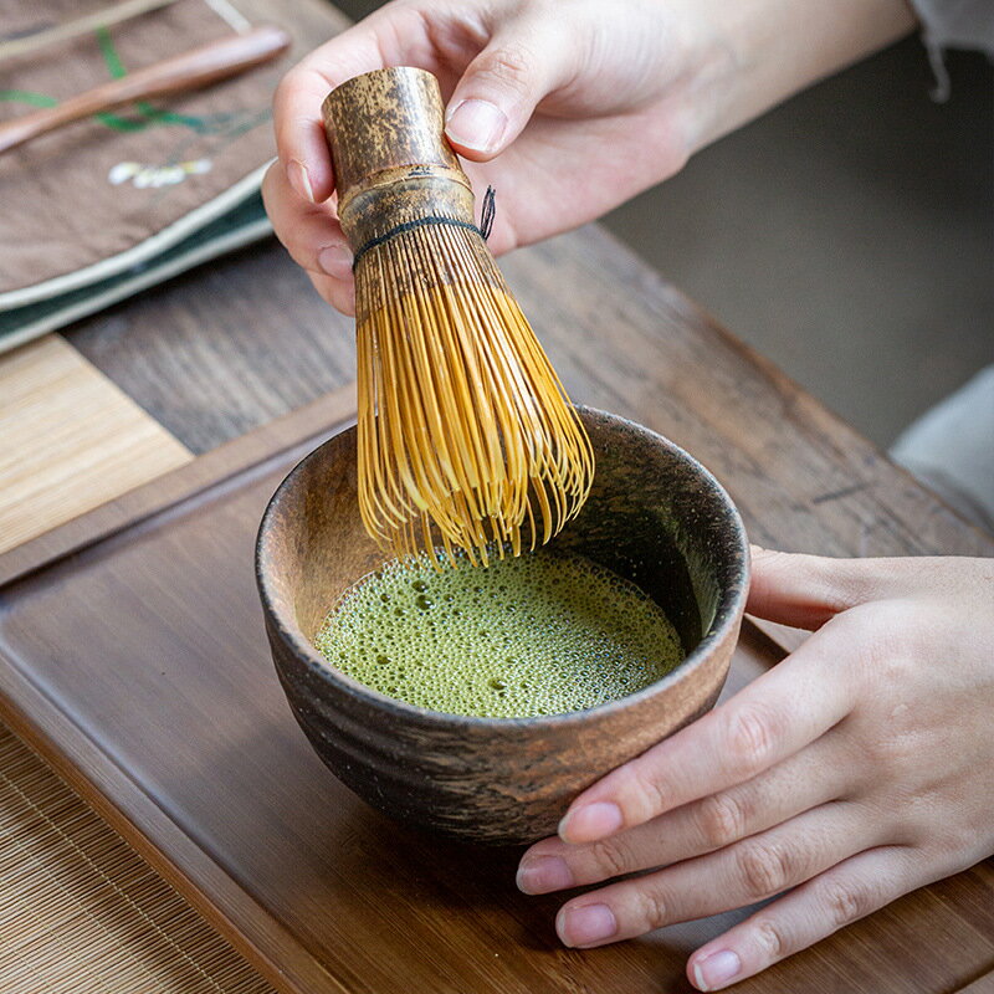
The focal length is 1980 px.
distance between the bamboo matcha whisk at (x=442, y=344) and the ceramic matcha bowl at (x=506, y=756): 9.4 cm
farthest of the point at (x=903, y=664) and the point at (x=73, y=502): the point at (x=73, y=502)
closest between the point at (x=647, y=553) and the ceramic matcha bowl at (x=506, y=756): the ceramic matcha bowl at (x=506, y=756)
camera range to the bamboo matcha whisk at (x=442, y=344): 43.9 cm
